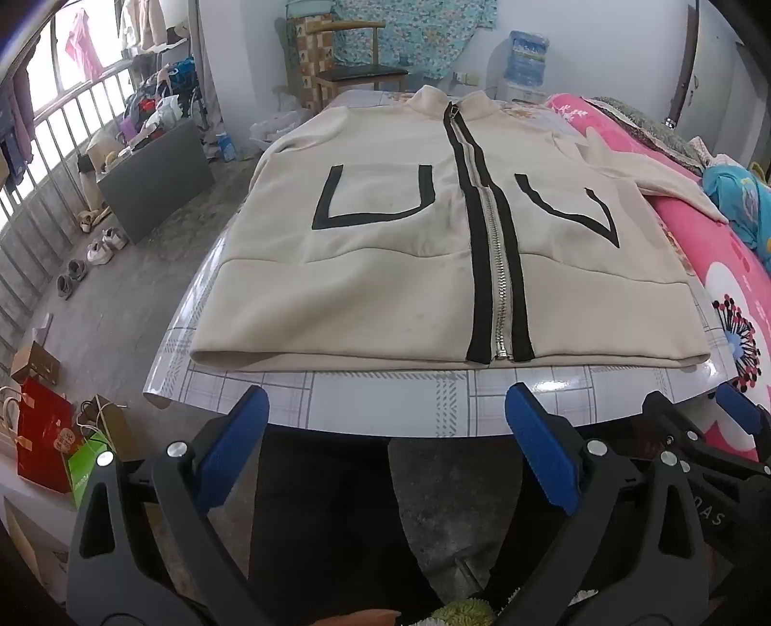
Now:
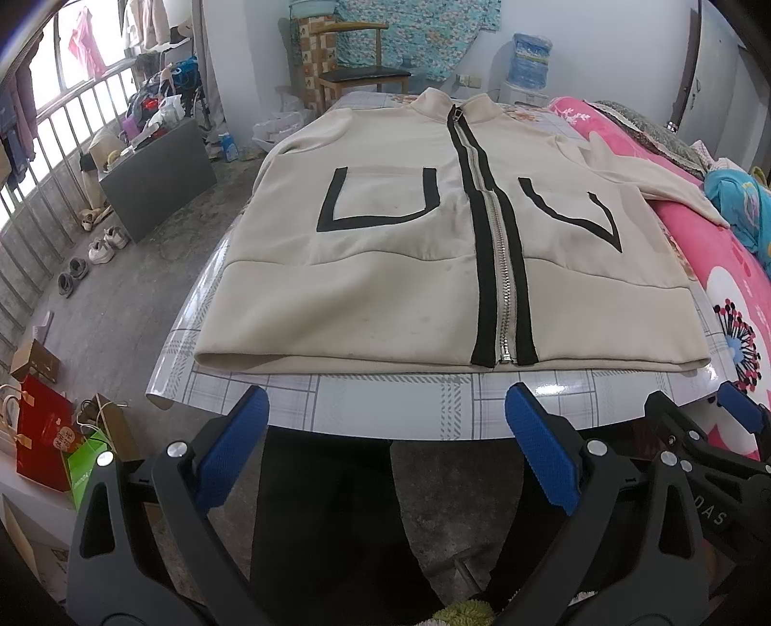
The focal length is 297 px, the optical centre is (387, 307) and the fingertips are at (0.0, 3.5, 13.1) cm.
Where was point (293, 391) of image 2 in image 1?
[288, 389]
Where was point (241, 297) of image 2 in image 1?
[237, 295]
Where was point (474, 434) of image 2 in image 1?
[470, 431]
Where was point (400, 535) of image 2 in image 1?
[399, 534]
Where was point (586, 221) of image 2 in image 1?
[583, 216]
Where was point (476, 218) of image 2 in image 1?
[471, 215]
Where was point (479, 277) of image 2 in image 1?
[474, 273]
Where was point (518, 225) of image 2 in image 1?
[514, 221]
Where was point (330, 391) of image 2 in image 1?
[325, 388]
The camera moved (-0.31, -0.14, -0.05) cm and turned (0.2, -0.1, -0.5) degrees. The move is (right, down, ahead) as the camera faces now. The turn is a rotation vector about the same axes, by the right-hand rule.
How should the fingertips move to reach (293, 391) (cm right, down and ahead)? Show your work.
Match in image 1: (288, 389)
Lens distortion: small
Without the rotation = (288, 389) rotated by (-0.2, 0.1, 0.5) degrees = (288, 389)
Shift in x = 288 − 293 = -5 px, too small to triangulate
Depth ≈ 17.6 cm
Right of the camera ≈ -5.9 cm
Down from the camera ≈ 5.3 cm
Offset = (right, down, depth) − fingertips = (-5.9, 5.3, 17.6) − (0.0, 3.5, 13.1) = (-5.9, 1.8, 4.5) cm
If I closed now, would that point be between the fingertips? no
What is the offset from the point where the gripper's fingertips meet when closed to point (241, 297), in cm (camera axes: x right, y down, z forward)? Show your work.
Match in image 1: (237, 295)
Lens distortion: small
Without the rotation = (237, 295) rotated by (-0.2, 0.1, 0.5) degrees = (238, 295)
Shift in x = 238 − 241 = -3 px, too small to triangulate
Depth ≈ 18.9 cm
Right of the camera ≈ -10.1 cm
Down from the camera ≈ -0.7 cm
Offset = (right, down, depth) − fingertips = (-10.1, -0.7, 18.9) − (0.0, 3.5, 13.1) = (-10.1, -4.2, 5.8) cm
If I closed now, would that point be between the fingertips? no
